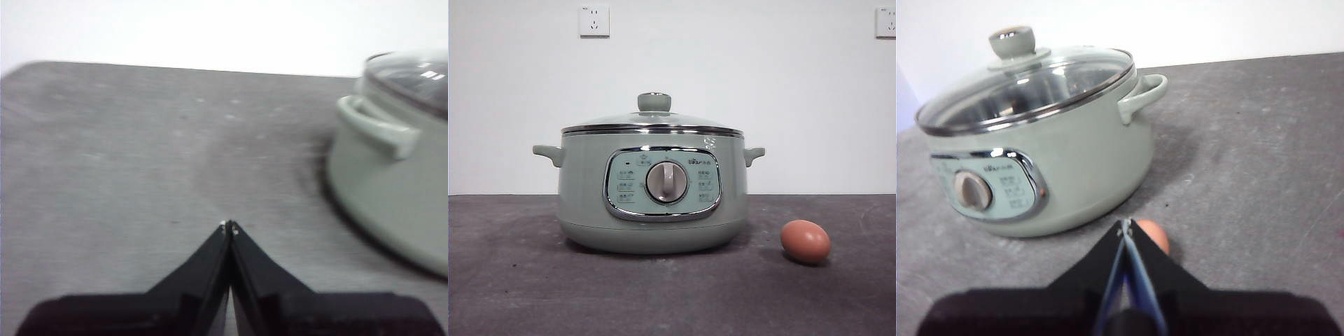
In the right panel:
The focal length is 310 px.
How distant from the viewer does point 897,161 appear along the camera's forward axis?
25.05 inches

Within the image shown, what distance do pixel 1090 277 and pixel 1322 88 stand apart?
21.80 inches

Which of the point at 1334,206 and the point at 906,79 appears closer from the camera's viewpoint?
the point at 1334,206

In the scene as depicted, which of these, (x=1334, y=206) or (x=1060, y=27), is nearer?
(x=1334, y=206)

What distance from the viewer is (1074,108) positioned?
27.0cm

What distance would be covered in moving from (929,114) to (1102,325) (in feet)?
1.074

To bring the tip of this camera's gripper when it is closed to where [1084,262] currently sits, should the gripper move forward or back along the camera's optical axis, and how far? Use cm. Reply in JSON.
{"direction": "back", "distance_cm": 4.1}

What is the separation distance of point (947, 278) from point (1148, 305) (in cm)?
31.1

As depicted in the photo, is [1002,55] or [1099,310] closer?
[1099,310]

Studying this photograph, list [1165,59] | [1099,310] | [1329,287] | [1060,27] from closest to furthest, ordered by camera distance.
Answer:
[1099,310], [1329,287], [1165,59], [1060,27]

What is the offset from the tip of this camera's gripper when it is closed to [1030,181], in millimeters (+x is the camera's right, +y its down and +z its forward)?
(-82, -13, 139)

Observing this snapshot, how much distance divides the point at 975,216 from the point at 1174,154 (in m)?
0.256

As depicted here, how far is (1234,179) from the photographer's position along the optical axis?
357 mm

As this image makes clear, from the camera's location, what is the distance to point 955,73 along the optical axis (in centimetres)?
101.6

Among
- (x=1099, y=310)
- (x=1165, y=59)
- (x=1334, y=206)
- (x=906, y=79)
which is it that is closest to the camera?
(x=1099, y=310)

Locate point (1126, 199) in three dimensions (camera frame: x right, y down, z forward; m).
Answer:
(0.001, 0.038, 0.368)

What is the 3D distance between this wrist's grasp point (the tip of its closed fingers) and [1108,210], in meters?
0.198

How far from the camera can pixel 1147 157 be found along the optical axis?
357mm

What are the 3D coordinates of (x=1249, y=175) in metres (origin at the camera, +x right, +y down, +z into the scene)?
(0.140, 0.009, 0.358)

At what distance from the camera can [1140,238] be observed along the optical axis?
0.360 feet

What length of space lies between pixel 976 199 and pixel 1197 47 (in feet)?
2.108

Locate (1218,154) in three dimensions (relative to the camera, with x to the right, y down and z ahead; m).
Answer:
(0.120, -0.016, 0.410)

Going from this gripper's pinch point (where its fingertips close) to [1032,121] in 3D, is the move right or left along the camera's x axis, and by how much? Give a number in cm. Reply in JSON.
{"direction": "left", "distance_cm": 7.7}

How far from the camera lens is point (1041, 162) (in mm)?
273

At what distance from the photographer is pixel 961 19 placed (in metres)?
0.918

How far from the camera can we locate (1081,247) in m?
0.316

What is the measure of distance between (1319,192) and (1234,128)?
0.170 meters
